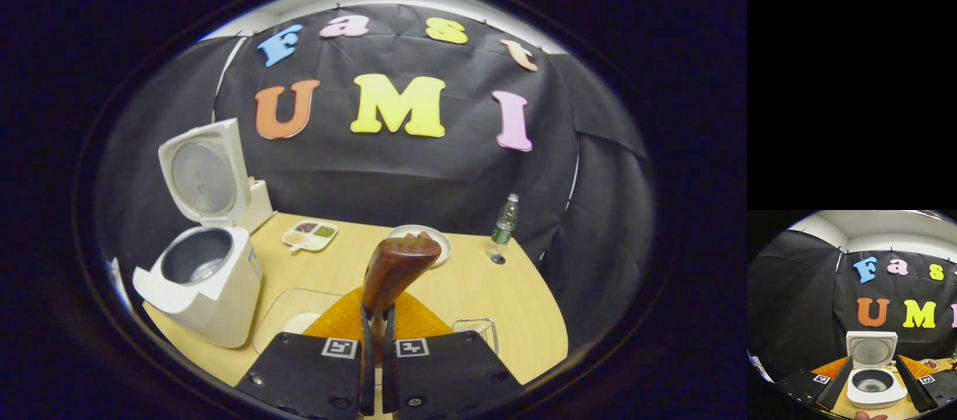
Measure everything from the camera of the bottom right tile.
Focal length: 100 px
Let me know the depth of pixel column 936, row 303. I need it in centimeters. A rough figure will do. 60
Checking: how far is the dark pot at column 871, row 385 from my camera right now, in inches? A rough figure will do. 14
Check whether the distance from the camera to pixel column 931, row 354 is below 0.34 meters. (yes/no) No.
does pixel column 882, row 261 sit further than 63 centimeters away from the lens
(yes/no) Yes.
